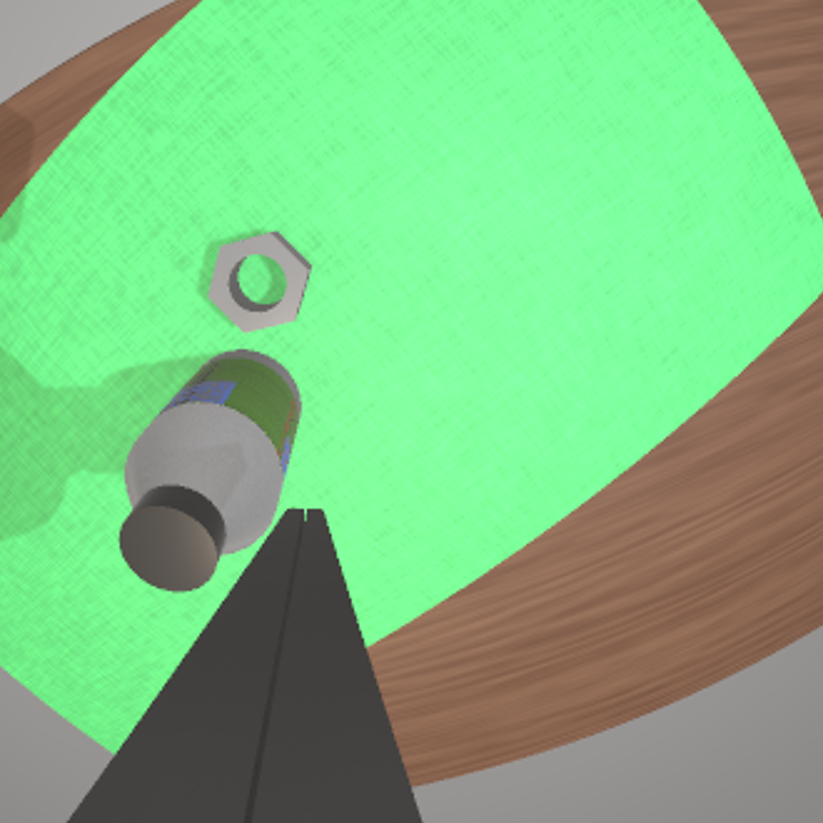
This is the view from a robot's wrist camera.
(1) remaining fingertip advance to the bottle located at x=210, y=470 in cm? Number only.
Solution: 3.8
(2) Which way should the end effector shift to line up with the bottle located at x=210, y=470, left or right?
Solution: left
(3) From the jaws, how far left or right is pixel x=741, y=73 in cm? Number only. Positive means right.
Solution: 20.8
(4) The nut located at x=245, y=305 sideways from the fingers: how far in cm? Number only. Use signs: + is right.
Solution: -3.6
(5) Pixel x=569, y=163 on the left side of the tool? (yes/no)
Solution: No
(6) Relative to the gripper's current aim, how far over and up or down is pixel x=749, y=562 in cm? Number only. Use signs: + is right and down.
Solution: (27.4, 13.0)
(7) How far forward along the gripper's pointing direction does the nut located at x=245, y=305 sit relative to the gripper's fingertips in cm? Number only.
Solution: 12.7
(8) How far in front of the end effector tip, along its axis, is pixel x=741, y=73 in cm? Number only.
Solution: 14.2
